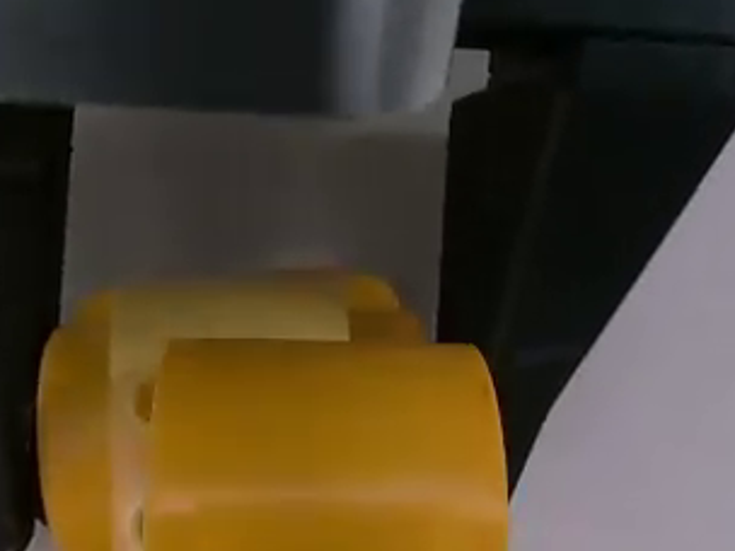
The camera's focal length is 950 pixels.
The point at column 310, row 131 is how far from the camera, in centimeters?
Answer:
17.6 centimeters.
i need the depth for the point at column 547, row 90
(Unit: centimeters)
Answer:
10.4 centimeters.
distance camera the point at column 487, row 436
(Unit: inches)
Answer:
3.3 inches.
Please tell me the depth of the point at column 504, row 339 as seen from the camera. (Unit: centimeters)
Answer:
11.4 centimeters.
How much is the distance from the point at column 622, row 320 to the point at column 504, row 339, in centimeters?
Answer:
6.2 centimeters.
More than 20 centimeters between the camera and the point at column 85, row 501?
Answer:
Nope.
